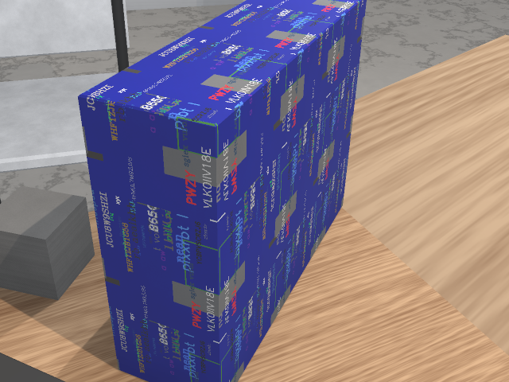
I'm trying to figure out if pixel 184,55 or pixel 69,203 is closer to the camera. Which?
Answer: Depth-wise, of pixel 184,55 and pixel 69,203, the nearer is pixel 184,55.
Find which of the block at pixel 43,241 and pixel 351,93 lies farther from the camera.
Answer: Comparing pixel 351,93 and the block at pixel 43,241, the more distant object is pixel 351,93.
Could you estimate how far pixel 373,195 is from the camera?
Answer: Along the camera's viewing axis, pixel 373,195 is 0.481 meters out.
